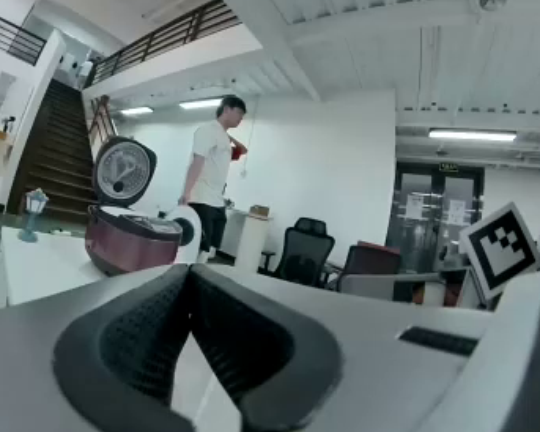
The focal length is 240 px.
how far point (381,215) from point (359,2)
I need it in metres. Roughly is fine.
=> 2.1 meters.
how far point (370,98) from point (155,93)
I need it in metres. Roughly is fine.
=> 3.4 meters.
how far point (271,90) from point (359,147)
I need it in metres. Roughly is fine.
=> 1.5 meters.
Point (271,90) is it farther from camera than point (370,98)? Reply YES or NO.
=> YES.
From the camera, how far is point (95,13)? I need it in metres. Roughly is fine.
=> 3.4 meters.
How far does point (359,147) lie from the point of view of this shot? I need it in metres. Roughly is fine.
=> 2.9 meters.
